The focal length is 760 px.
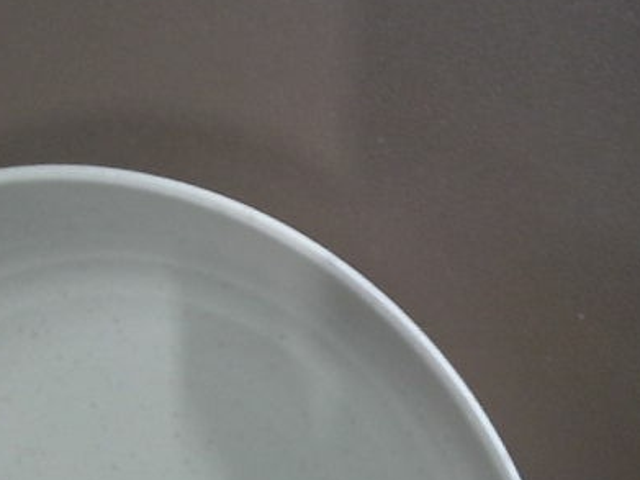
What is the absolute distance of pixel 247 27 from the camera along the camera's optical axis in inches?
6.76

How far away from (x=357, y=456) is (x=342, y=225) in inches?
1.97

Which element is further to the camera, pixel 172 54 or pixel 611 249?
pixel 172 54

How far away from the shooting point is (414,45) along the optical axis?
163 millimetres

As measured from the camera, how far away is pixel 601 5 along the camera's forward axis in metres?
0.153

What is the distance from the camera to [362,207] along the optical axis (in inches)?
6.59

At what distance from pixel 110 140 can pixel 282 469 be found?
84mm

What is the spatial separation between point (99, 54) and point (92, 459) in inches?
3.62

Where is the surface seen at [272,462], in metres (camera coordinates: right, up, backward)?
(-0.010, -0.048, -0.167)

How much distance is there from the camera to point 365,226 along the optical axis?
6.59 inches

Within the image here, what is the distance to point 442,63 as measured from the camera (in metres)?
0.161

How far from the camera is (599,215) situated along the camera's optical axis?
155mm

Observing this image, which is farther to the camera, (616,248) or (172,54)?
(172,54)

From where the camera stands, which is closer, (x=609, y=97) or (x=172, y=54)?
(x=609, y=97)

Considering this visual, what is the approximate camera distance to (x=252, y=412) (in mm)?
167

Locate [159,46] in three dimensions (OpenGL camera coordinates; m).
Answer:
(-0.036, 0.044, -0.177)

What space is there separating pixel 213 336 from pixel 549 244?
7.5cm

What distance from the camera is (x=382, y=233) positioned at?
0.167 m

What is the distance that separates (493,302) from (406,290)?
0.063 ft

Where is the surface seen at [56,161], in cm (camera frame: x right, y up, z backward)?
(-6.1, 1.8, -18.5)

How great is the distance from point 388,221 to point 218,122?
0.147ft
